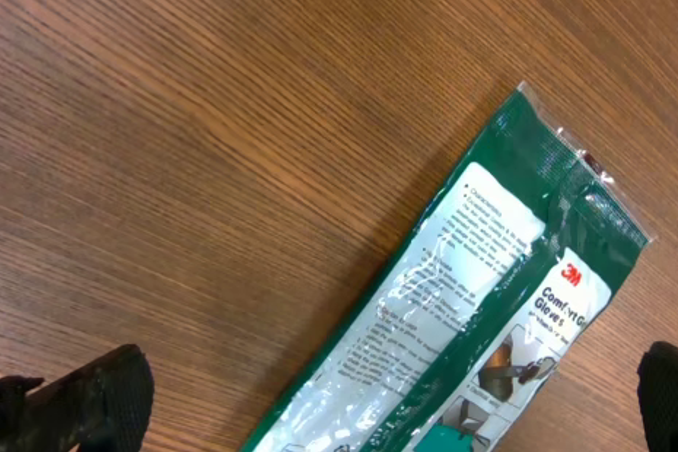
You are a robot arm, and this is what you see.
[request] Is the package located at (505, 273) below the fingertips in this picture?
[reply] No.
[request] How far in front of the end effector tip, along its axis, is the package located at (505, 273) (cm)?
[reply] 12.5 centimetres in the pointing direction.
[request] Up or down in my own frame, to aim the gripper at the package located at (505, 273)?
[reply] It's down in the gripper's frame.
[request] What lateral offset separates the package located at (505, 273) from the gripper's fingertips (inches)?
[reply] Approximately 2.1 inches right.
